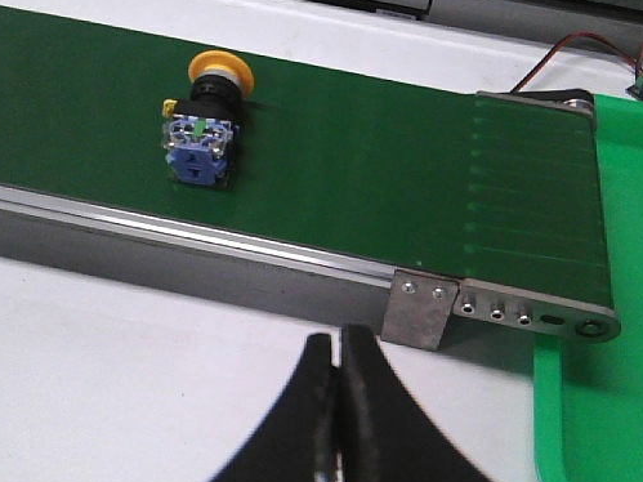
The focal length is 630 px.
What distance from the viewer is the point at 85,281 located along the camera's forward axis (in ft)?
1.265

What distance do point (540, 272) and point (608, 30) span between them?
325mm

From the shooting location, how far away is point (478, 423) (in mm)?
347

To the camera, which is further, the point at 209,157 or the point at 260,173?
the point at 260,173

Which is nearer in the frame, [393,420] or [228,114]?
[393,420]

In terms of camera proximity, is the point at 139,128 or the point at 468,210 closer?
the point at 468,210

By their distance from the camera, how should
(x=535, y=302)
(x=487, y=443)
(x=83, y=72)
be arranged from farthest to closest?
1. (x=83, y=72)
2. (x=487, y=443)
3. (x=535, y=302)

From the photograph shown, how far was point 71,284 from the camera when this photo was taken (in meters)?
0.384

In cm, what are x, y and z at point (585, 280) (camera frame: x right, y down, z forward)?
(13.3, 2.0, 32.1)

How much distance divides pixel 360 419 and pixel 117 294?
0.323 m

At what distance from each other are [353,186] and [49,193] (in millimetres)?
161

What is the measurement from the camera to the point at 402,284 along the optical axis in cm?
32.7

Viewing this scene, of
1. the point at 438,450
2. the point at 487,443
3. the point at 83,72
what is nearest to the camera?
the point at 438,450

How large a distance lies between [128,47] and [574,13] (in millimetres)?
371

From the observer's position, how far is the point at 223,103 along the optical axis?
0.353 m

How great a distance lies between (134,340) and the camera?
364 mm

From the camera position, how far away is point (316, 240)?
329 mm

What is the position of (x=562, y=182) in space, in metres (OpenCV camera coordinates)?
(0.139, -0.034, 0.363)

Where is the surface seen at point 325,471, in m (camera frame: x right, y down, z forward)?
(0.000, 0.026, 0.073)

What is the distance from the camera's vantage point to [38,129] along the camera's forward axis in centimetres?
36.3

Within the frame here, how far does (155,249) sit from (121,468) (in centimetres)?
11.1

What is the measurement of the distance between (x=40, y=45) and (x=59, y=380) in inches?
8.34

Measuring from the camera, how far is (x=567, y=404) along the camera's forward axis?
0.352 m
